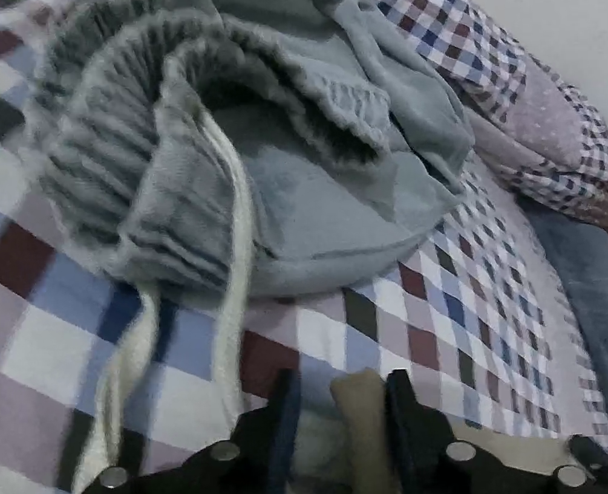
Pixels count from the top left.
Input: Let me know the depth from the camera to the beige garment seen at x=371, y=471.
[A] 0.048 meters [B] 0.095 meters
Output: B
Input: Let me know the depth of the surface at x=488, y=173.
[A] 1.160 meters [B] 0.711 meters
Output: B
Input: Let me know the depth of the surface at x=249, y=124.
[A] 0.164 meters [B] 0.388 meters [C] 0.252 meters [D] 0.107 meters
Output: A
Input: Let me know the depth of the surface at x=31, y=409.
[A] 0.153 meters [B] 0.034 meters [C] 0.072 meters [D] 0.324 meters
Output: C
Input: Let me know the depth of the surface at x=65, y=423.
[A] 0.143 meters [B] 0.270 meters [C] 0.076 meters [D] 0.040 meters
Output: C
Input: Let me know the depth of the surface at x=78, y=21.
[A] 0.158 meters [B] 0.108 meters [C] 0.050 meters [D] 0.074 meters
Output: B
